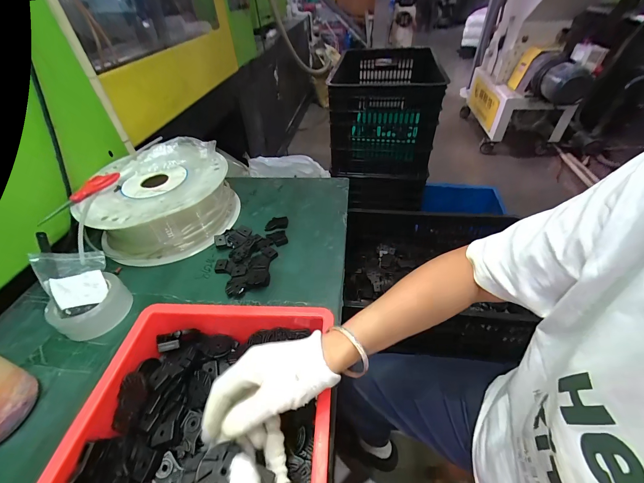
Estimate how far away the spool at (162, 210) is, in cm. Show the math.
Opposite edges: (84, 224), (228, 168)
True span: about 35.2 cm
Apparent span = sqrt((228 - 84)^2 + (224 - 168)^2) = 155 px
Focal length: about 290 px
Depth = focal length * true span / apparent span = 290 * 35.2 / 155 = 65.9 cm
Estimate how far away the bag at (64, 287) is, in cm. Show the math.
Opposite edges: (29, 262), (106, 262)
True span: about 13.2 cm
Apparent span = 106 - 29 = 77 px
Depth = focal length * true span / apparent span = 290 * 13.2 / 77 = 49.7 cm
